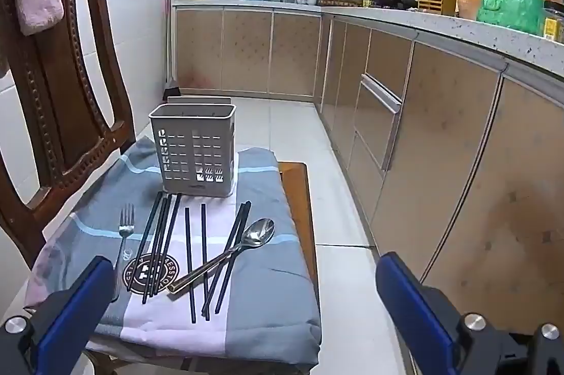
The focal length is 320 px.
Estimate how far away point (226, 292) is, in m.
0.382
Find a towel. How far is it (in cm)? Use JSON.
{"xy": [40, 8], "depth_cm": 35.0}
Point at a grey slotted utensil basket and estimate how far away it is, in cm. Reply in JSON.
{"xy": [193, 133], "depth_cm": 52.6}
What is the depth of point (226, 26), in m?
2.279
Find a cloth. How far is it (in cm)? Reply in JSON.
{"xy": [267, 321], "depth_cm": 33.8}
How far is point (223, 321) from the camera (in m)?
0.342
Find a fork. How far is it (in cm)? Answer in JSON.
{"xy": [128, 213], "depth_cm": 53.1}
